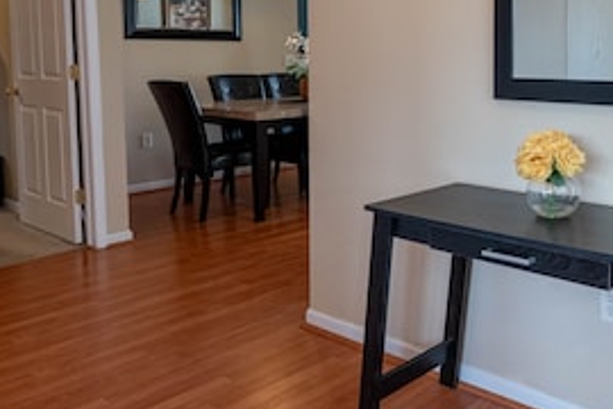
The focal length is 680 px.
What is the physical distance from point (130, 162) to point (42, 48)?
1582 millimetres

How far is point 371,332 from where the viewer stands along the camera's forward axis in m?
2.14

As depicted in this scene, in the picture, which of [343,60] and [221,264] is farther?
[221,264]

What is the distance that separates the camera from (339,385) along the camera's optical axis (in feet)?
8.35

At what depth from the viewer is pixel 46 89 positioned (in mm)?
4631

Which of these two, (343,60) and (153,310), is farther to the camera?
(153,310)

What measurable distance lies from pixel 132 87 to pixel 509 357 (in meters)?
4.44

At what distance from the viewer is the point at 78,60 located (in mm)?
4279

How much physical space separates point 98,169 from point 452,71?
2731mm

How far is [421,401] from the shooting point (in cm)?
239

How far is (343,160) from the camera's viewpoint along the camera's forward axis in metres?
2.75

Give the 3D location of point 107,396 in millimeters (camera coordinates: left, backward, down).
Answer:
(632, -2647, 625)

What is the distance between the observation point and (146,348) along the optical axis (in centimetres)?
301

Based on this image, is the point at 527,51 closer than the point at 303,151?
Yes

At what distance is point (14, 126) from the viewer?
5.28m

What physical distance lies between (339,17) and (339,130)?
452mm

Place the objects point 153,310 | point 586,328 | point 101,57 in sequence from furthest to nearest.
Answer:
point 101,57 > point 153,310 > point 586,328

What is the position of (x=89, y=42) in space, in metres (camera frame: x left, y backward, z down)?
(1.21, -4.20, -0.96)

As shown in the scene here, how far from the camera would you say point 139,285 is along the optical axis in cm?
378

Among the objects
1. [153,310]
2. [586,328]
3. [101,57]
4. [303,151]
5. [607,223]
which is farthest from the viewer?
[303,151]

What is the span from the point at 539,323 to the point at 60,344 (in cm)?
195

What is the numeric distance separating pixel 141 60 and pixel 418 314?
4.05m

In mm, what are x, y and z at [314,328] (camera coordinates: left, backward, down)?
(-59, -3022, 504)
